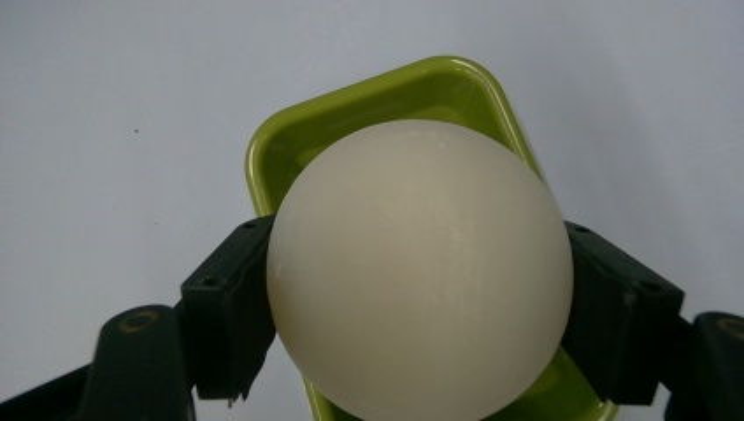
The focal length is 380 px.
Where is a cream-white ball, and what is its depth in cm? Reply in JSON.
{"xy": [420, 274], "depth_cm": 7.0}
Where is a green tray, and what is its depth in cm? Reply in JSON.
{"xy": [443, 90], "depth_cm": 13.8}
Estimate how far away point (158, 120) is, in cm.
17.9
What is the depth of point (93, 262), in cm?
16.9
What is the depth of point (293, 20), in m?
0.182
